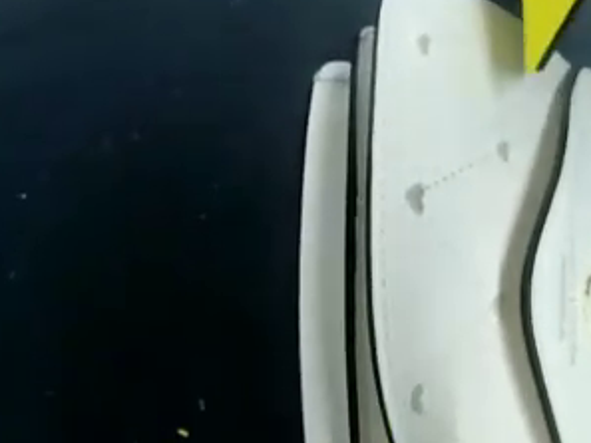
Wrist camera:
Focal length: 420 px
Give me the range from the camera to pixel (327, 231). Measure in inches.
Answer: About 5.6 in
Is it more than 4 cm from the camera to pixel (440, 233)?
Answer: Yes
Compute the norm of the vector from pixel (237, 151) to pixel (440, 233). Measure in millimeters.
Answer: About 75 mm
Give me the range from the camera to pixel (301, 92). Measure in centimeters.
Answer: About 15.8 cm
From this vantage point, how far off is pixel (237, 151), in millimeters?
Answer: About 144 mm
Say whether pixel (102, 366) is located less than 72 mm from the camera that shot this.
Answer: No
